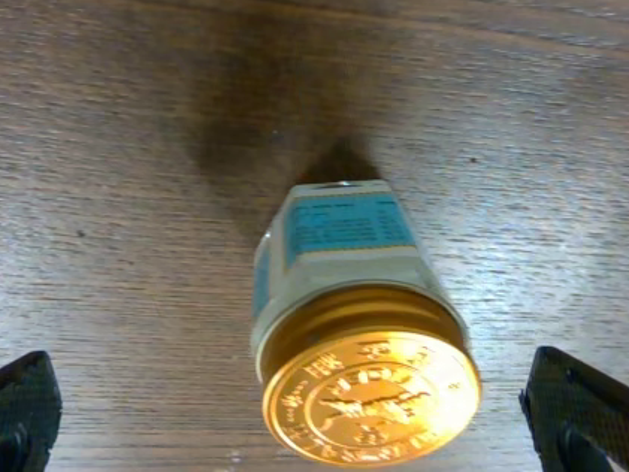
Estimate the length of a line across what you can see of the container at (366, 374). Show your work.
True size ≈ 3.8 cm
Edges: (252, 342), (451, 305)
Size in the image = √((451 − 252)² + (342 − 305)²) = 202 px
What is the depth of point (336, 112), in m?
0.113
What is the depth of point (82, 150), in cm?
11.5
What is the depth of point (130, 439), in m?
0.169
